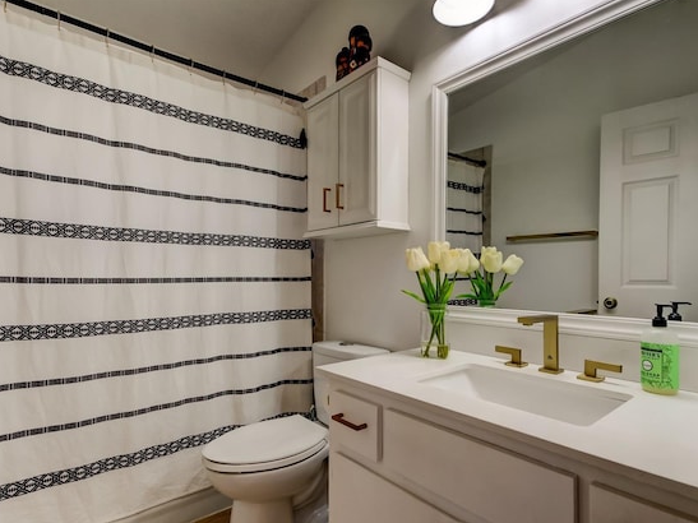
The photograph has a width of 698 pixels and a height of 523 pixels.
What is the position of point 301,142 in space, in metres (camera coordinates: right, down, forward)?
(-0.27, -0.67, 2.05)

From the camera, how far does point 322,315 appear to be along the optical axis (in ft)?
6.82

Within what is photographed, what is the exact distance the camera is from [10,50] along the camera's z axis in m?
1.28

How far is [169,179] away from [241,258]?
1.60ft

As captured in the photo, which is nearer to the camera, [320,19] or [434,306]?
[434,306]

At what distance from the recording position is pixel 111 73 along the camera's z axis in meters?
1.49

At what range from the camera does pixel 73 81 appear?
55.2 inches

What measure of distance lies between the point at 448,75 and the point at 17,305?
5.96 feet

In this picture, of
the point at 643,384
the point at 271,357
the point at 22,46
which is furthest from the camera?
the point at 271,357

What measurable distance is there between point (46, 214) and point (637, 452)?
1824mm

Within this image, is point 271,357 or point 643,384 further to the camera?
point 271,357

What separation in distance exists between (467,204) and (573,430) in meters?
0.92

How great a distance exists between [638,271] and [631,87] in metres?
0.51

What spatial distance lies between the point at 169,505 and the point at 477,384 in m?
1.48

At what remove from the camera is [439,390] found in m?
0.88

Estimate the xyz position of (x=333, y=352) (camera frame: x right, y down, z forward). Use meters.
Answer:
(-0.07, 0.44, 1.73)

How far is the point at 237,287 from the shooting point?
5.93 feet

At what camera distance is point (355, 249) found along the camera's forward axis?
1855 millimetres

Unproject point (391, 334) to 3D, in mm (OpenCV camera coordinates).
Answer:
(191, 337, 1663)

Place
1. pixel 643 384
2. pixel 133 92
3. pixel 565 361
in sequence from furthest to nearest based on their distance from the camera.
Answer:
1. pixel 133 92
2. pixel 565 361
3. pixel 643 384

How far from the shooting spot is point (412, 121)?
1579 millimetres

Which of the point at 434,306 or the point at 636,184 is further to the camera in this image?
the point at 434,306

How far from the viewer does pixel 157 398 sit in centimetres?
156
